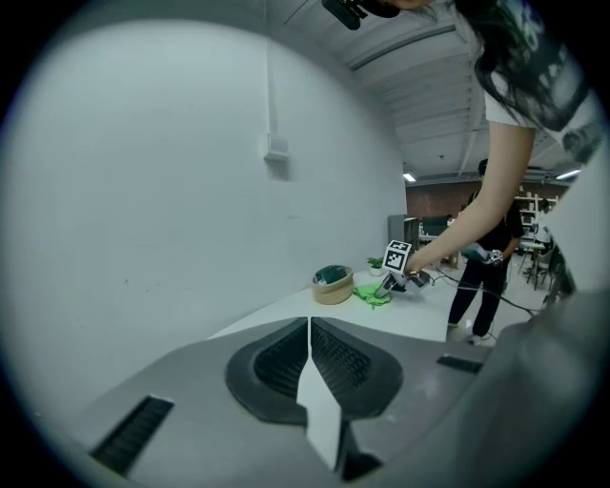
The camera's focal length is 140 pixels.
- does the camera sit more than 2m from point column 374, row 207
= Nope.
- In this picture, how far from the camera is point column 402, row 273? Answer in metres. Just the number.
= 0.367
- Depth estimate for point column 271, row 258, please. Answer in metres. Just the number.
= 0.519
